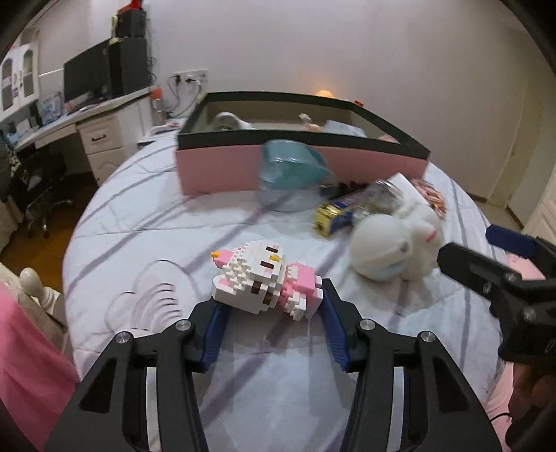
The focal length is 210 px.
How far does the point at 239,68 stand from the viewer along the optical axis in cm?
106.7

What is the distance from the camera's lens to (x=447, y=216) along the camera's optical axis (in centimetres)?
19.6

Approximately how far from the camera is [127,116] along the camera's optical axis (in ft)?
2.717

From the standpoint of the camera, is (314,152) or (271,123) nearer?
(314,152)

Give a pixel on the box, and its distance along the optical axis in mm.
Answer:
[226,168], 177 mm

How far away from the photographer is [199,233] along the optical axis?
15.0cm

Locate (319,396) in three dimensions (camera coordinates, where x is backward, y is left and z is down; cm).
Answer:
(-7.7, -2.2, 7.9)

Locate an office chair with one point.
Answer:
(41,198)

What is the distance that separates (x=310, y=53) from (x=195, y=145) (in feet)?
4.529

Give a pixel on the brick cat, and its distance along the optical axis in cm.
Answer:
[266,280], 9.0 cm

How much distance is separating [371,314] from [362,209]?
0.279 feet

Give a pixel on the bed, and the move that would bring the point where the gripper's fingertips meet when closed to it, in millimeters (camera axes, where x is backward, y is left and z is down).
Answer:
[146,216], offset (-27, 107, -46)

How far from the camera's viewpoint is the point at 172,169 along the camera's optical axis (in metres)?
0.217

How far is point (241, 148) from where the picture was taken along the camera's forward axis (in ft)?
0.548

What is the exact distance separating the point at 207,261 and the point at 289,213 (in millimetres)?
78

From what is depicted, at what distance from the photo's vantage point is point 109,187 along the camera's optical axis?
0.612ft

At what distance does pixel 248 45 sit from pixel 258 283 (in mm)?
1459

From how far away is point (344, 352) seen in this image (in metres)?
0.067

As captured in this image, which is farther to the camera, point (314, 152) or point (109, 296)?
point (314, 152)

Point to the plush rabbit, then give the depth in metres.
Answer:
(395, 243), 0.106 metres

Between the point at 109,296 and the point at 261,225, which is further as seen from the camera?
the point at 261,225

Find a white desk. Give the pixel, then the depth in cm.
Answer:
(100, 129), 74.8 cm

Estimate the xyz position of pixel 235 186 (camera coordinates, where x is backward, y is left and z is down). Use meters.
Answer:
(-0.191, 0.034, -0.038)
